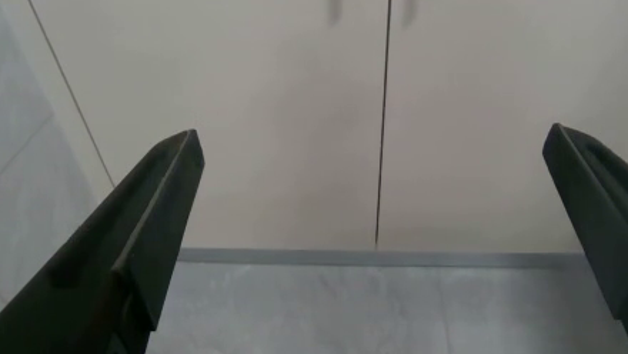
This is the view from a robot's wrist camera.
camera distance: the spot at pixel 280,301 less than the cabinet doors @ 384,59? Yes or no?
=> no
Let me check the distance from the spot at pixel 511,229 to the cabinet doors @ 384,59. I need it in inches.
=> 14.7 in
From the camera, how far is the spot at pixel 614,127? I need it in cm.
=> 57.8 cm
